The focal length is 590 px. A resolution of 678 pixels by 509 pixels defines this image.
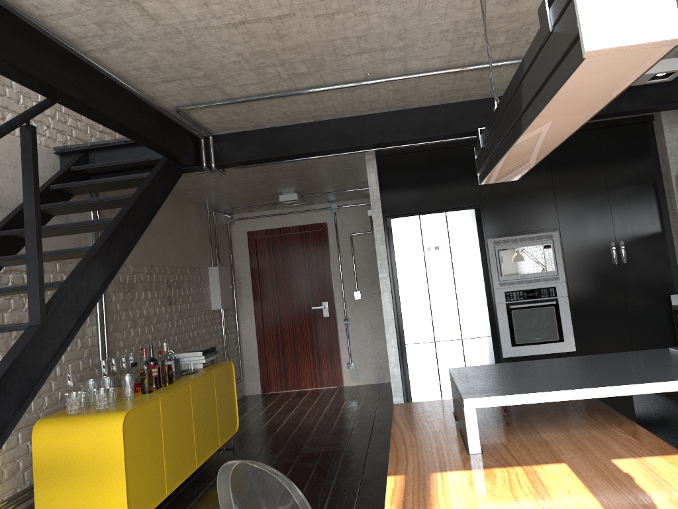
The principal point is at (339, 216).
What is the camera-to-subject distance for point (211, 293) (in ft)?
23.2

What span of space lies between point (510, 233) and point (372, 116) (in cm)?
174

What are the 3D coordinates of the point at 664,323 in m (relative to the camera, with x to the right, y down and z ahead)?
(2.61, 0.85, 4.69)

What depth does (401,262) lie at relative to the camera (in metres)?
4.98

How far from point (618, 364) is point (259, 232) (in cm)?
622

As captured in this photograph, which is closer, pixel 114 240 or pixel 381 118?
pixel 114 240

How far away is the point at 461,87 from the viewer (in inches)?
142

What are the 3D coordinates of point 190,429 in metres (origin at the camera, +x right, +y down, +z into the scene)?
(-1.09, 1.56, 4.30)

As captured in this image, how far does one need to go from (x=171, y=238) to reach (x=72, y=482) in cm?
302

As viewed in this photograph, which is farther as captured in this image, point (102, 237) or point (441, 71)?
point (441, 71)

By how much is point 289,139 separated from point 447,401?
2017 mm

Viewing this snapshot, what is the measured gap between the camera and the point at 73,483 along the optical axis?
3.30 metres

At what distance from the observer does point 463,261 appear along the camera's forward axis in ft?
16.1

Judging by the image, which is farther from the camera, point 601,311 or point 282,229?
point 282,229

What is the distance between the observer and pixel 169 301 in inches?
228

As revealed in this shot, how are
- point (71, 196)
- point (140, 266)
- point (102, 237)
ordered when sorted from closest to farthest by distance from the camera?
1. point (102, 237)
2. point (71, 196)
3. point (140, 266)

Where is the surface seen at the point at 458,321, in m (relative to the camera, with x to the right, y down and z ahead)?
(0.99, 0.87, 4.87)

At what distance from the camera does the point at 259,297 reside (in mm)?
8069

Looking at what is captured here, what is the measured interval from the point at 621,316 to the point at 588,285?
35cm

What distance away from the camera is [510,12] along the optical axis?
261 centimetres

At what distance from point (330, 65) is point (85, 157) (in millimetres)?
2083

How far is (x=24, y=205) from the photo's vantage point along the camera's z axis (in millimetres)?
2301

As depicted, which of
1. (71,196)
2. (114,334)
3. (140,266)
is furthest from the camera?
(140,266)
